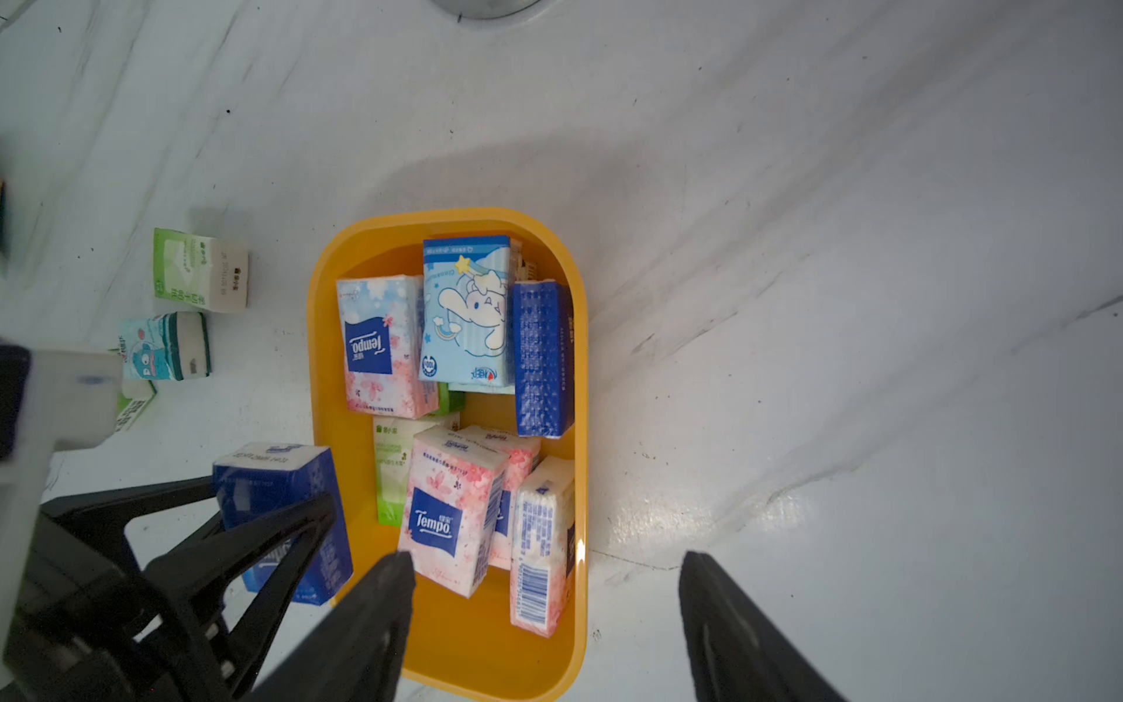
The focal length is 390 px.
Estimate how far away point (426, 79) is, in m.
0.26
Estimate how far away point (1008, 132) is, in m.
0.18
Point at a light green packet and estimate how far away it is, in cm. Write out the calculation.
Position in the image: (200, 267)
Opposite edges: (153, 263), (247, 280)
Span in the image = sqrt((247 - 153)^2 + (280 - 263)^2) = 96 px
True span ≈ 7.5 cm
Distance from the camera = focal length * true span / span in the image = 390 * 7.5 / 96 = 30.5 cm
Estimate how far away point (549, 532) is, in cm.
20.3
